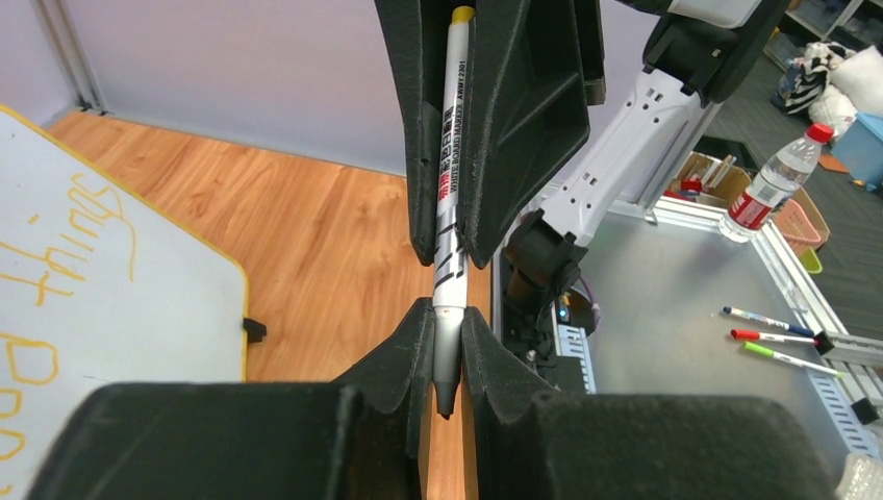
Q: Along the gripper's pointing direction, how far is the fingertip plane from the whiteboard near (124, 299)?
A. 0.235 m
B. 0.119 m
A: B. 0.119 m
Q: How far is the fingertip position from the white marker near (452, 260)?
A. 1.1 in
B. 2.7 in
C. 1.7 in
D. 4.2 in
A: A. 1.1 in
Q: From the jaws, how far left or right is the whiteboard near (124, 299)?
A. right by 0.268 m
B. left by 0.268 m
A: B. left by 0.268 m
